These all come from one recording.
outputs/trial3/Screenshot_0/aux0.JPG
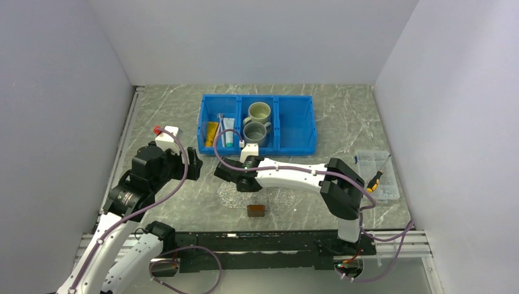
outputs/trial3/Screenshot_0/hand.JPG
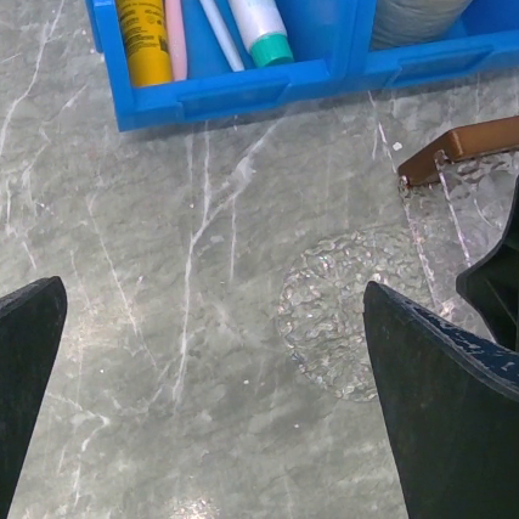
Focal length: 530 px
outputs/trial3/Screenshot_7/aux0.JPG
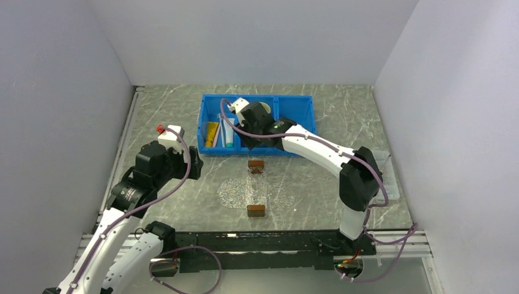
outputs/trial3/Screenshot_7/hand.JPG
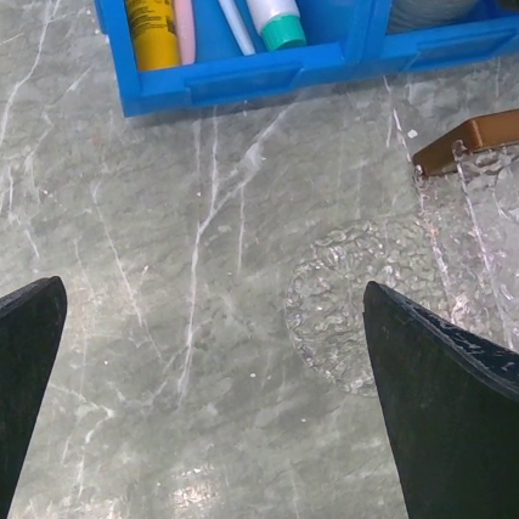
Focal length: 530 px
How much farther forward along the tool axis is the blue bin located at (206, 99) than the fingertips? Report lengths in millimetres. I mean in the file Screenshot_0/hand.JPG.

About 197 millimetres

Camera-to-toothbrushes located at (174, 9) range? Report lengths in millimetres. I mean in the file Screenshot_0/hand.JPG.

About 385 millimetres

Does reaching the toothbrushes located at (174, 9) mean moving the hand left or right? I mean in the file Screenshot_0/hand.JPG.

Left

